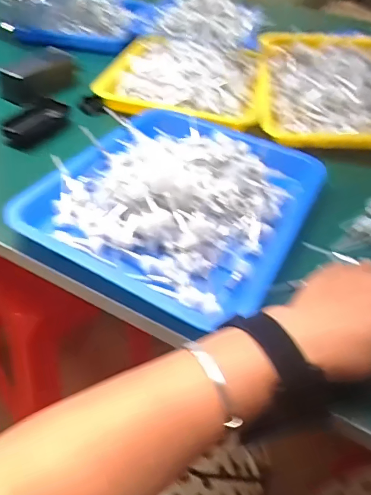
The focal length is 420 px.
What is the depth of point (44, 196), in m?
0.442
